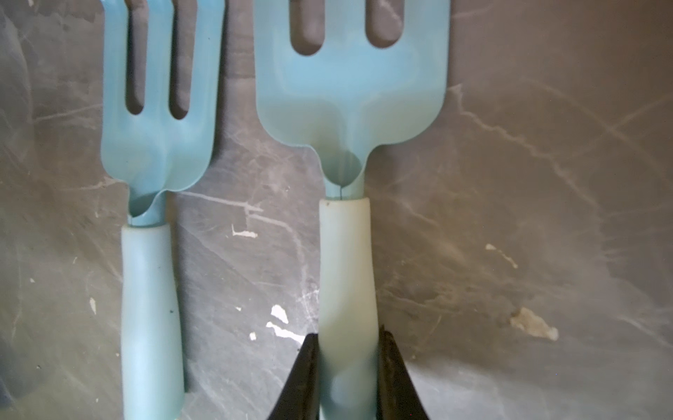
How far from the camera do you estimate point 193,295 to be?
0.122m

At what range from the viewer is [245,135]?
10.0cm

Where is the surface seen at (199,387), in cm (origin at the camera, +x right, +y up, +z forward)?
(-8.1, -9.2, 13.2)

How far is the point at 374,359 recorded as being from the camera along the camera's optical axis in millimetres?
78

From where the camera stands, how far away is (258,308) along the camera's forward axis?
0.371 feet

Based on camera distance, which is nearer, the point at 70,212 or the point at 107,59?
the point at 107,59

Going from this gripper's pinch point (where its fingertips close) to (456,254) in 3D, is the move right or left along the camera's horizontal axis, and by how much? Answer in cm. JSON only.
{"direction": "right", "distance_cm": 4.0}

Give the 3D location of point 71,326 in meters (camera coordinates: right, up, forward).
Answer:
(-0.179, -0.070, 0.155)

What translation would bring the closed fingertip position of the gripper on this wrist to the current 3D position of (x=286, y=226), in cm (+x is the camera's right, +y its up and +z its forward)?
(-2.5, 4.5, 0.7)

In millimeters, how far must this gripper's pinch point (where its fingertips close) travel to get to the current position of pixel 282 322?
33

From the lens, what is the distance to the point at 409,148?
0.278 feet

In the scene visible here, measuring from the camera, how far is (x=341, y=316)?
2.95 inches

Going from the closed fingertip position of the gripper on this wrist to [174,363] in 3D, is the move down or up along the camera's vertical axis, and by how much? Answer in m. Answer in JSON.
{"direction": "down", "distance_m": 0.022}

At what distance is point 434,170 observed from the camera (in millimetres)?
84

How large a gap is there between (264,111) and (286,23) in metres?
0.029

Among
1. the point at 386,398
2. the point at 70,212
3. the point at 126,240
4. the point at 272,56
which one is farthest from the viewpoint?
the point at 70,212

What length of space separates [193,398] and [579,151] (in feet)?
0.677

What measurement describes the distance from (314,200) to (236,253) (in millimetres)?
47

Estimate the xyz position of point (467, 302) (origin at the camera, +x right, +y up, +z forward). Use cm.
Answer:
(4.6, -3.2, 8.8)

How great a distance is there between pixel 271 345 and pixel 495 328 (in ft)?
0.317

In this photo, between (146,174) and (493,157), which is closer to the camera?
(493,157)

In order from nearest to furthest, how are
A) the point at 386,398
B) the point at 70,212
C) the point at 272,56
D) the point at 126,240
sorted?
1. the point at 386,398
2. the point at 272,56
3. the point at 126,240
4. the point at 70,212

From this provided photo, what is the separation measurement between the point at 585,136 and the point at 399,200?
5.8 cm

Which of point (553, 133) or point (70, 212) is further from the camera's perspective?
point (70, 212)

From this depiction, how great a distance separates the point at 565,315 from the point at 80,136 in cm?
23.3

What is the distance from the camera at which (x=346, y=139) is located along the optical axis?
0.082m

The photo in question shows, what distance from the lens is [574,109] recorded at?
0.071 meters
